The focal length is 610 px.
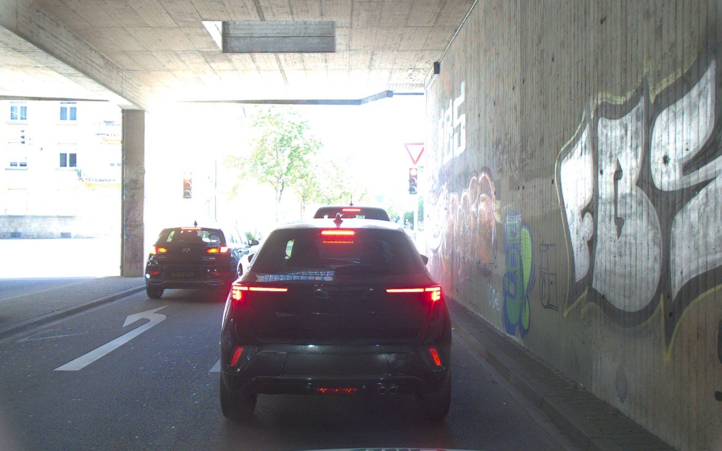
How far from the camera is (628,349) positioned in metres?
4.71

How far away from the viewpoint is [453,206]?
1203cm

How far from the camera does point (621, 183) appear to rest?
480 cm

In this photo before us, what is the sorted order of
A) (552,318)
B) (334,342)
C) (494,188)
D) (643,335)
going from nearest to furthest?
(334,342), (643,335), (552,318), (494,188)

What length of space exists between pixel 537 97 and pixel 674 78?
2.86 meters

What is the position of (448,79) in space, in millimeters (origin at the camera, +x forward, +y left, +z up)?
(12662, -1807, 2888)

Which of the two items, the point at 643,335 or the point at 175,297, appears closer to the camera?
the point at 643,335

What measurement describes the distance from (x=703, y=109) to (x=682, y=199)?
58cm

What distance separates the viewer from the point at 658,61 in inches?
169

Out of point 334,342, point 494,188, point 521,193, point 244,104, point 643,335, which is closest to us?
point 334,342

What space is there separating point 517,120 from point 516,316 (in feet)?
7.67

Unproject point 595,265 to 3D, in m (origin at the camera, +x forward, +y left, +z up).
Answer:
(5.33, -2.05, -0.33)

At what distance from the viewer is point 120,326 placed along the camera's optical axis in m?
8.85

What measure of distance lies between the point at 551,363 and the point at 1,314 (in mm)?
7821

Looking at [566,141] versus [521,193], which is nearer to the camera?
[566,141]

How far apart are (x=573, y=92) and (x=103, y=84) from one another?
10132 mm

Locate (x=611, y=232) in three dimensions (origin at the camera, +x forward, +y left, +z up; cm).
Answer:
(502, -206, -6)

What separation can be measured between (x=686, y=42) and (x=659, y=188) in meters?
0.95

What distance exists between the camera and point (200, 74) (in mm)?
14304

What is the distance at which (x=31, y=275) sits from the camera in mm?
17489

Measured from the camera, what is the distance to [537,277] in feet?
22.7

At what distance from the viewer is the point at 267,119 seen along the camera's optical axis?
5442cm

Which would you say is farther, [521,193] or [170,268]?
[170,268]
